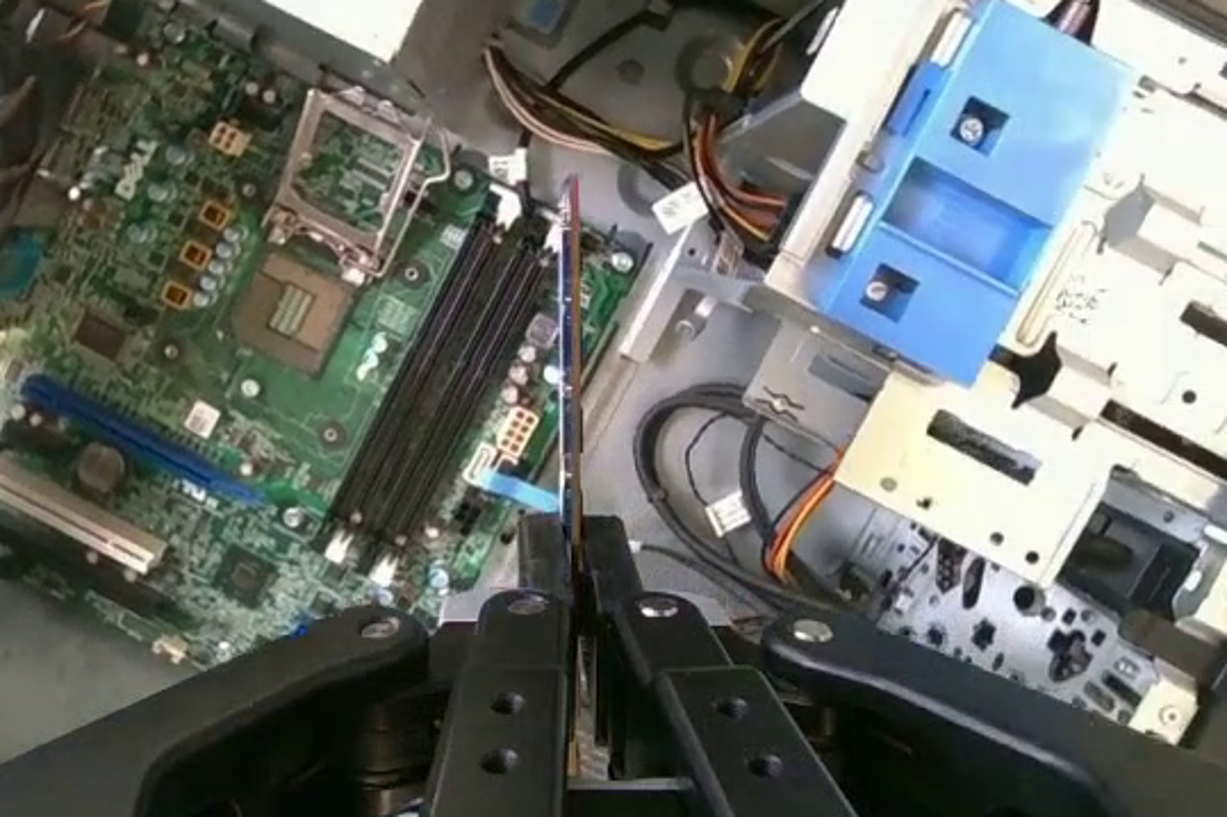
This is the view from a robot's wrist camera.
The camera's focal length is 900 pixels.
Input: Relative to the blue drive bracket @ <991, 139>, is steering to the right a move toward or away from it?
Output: toward
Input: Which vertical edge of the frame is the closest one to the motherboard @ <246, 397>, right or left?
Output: left
